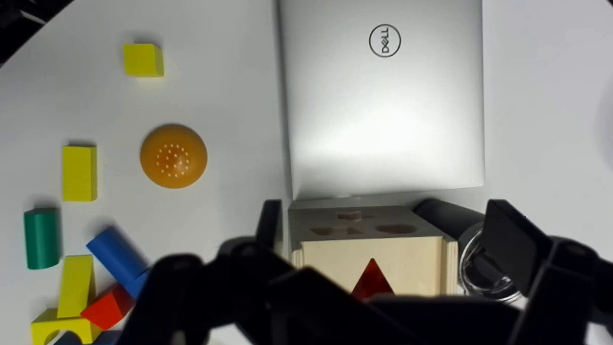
distance from camera to the spot at pixel (265,102) (cm) = 42.0
pixel of the orange dome = (173,156)
